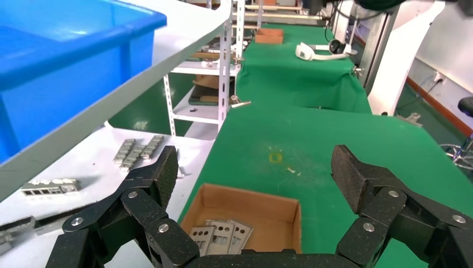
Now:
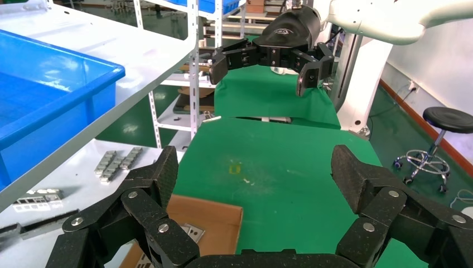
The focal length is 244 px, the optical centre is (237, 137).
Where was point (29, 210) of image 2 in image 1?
[44, 202]
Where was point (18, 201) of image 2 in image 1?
[32, 192]
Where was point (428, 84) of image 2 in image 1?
[457, 74]
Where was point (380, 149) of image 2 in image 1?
hidden
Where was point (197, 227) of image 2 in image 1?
[241, 223]
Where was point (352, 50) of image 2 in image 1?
[382, 35]
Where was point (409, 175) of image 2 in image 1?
hidden
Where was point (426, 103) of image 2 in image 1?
[455, 94]
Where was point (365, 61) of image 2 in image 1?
[395, 47]
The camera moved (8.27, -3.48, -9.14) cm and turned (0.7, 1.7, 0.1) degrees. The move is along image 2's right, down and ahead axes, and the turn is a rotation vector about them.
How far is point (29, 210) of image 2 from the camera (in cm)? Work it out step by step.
In image 1: (44, 202)
Lens distortion: small
With the camera's turn undone = (44, 202) rotated by (-0.7, -1.7, -0.1) degrees = (31, 207)
Disparity in y = 207 - 210 = -3 px, too small to triangulate
Estimated depth ≈ 68.1 cm
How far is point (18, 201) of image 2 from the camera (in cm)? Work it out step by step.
In image 1: (32, 192)
Lens distortion: small
With the camera's turn undone = (32, 192) rotated by (-0.7, -1.7, -0.1) degrees = (19, 197)
Disparity in y = 197 - 201 = -4 px, too small to triangulate
Estimated depth ≈ 68.9 cm
